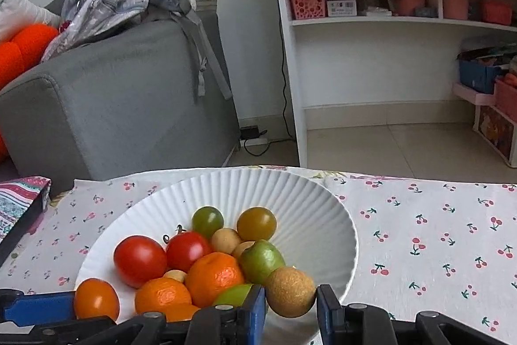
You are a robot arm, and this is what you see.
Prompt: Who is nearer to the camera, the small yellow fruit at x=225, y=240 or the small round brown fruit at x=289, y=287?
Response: the small round brown fruit

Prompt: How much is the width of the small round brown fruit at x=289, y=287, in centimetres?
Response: 2.3 centimetres

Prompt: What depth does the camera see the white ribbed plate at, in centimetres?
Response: 24.0 centimetres

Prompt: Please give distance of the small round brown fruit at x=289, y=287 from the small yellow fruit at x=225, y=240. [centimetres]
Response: 12.2 centimetres

